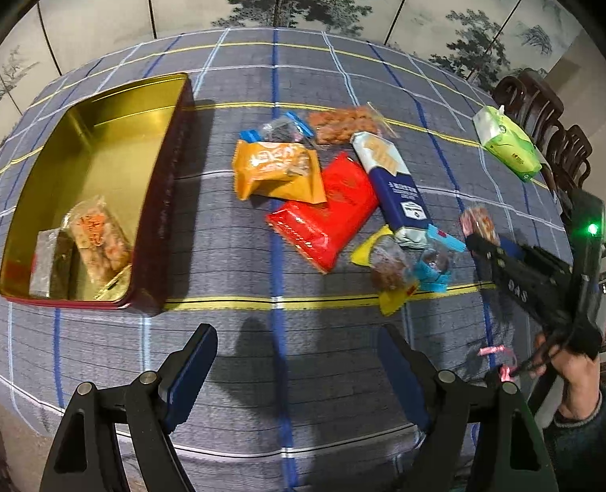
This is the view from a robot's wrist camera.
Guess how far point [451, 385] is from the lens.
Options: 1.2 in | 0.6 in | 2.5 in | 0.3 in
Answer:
2.5 in
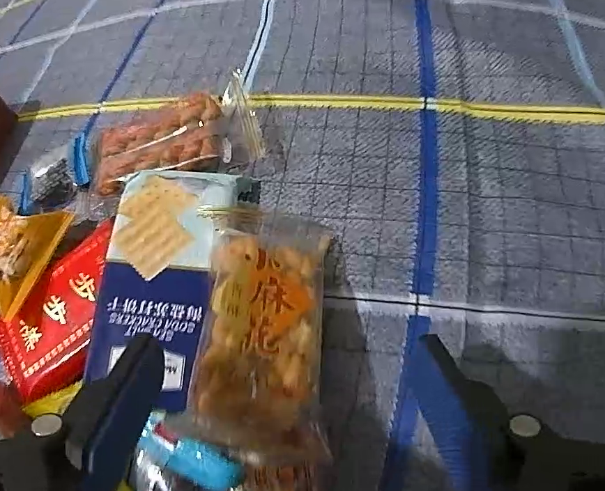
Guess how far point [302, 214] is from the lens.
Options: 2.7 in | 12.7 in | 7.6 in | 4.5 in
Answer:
7.6 in
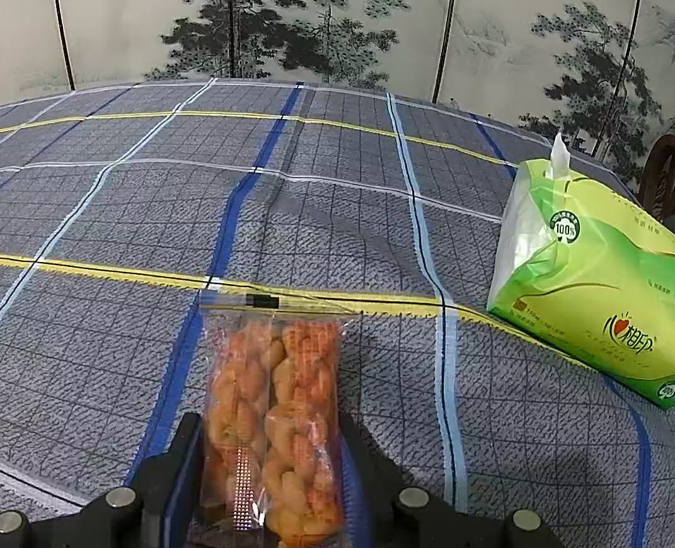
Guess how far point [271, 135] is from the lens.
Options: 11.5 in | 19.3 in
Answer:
11.5 in
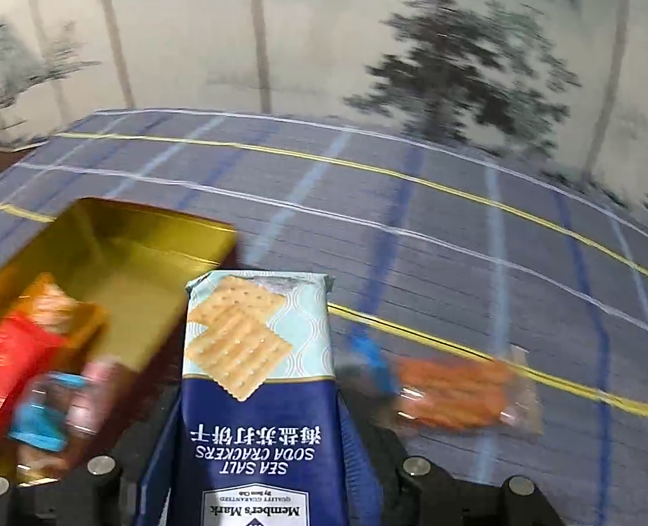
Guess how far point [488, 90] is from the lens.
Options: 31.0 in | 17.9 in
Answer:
31.0 in
